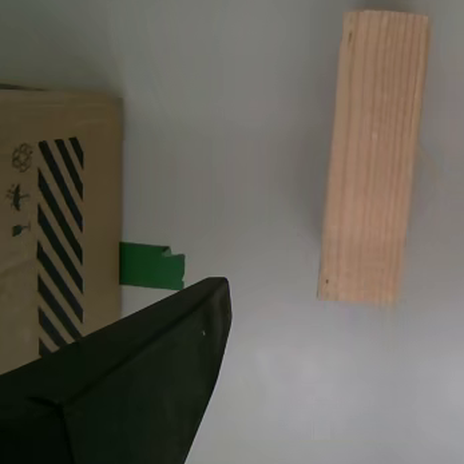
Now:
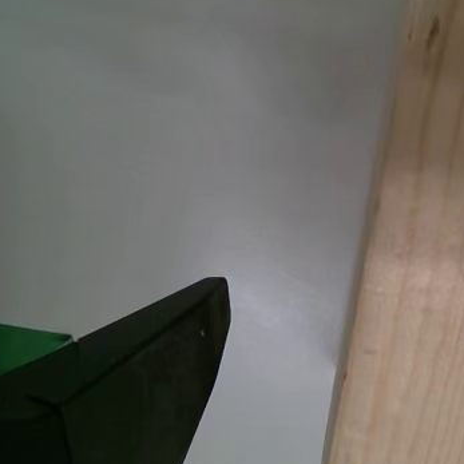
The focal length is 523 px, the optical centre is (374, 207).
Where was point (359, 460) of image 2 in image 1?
[335, 243]
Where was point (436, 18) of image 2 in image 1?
[351, 31]
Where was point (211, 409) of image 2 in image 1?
[255, 292]
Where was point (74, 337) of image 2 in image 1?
[172, 247]
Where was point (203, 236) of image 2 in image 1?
[250, 175]
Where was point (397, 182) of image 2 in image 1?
[341, 98]
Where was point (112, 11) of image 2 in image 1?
[204, 53]
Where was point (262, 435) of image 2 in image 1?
[287, 309]
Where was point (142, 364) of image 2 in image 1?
on the gripper
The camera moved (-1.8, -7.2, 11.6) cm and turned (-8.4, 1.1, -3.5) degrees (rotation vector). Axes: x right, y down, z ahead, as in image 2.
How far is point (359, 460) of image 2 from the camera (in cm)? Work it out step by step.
Match in image 1: (335, 243)
Lens distortion: small
Without the rotation = (335, 243) rotated by (8.4, -1.1, 3.5) degrees = (325, 163)
Disparity in y = 163 - 460 = -297 px
Pixels from centre = 163 - 207 = -44 px
Depth = (focal length * move down - pixels from centre * move ahead) / disparity = (523 * (-7.2) - (-44) * 11.6) / (-297) = (-3765.6 - (-510.4)) / (-297) = -3255.2 / (-297) = 11.0 cm
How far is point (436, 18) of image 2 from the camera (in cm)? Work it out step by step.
Match in image 1: (351, 31)
Lens distortion: small
Without the rotation = (351, 31) rotated by (8.4, -1.1, 3.5) degrees = (353, -61)
Disparity in x = 353 - 436 = -83 px
Pixels from centre = 353 - 374 = -21 px
Depth = (focal length * move right - pixels from centre * move ahead) / disparity = (523 * (-1.8) - (-21) * 11.6) / (-83) = (-941.4 - (-243.6)) / (-83) = -697.8 / (-83) = 8.4 cm
